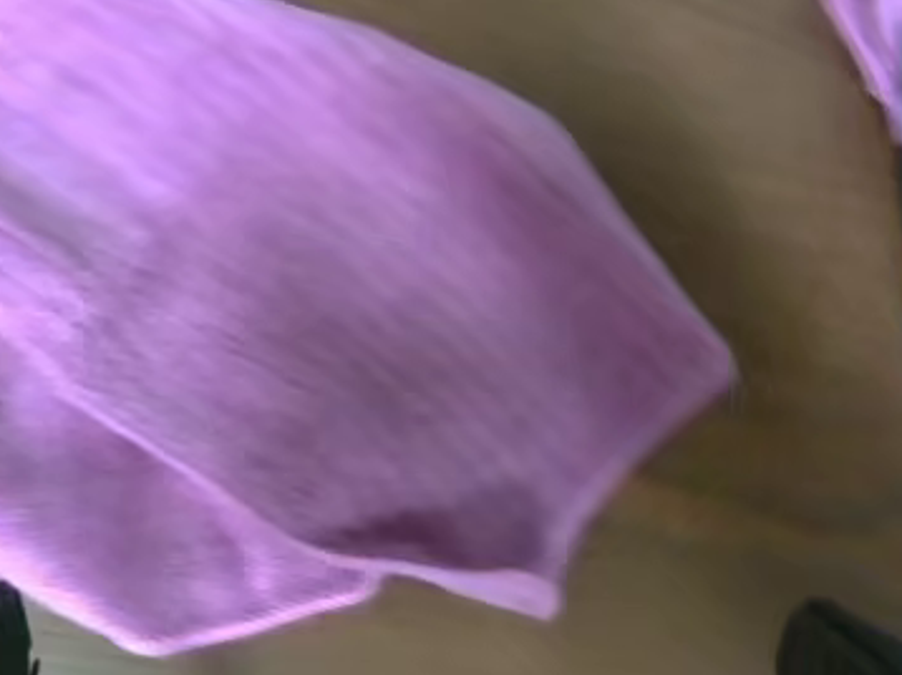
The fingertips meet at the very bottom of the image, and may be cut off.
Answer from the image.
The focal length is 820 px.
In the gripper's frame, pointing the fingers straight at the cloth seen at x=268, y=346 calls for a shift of 1.5 in to the left and 0.9 in down.
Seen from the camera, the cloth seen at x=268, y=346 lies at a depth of 9.3 in.
